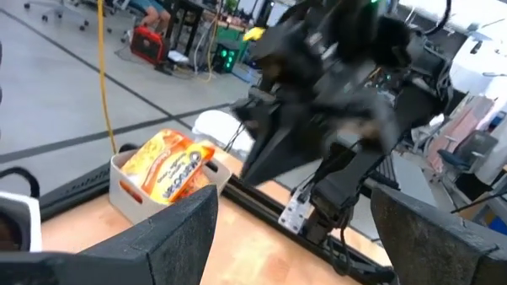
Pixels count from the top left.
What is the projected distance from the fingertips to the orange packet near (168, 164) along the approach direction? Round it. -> It's 32 centimetres.
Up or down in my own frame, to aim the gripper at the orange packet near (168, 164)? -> Go down.
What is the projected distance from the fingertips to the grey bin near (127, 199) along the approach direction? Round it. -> It's 28 centimetres.
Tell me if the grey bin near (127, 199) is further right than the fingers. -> no
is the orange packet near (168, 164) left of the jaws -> yes
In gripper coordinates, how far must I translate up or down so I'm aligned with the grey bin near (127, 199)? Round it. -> Go 16 centimetres down.
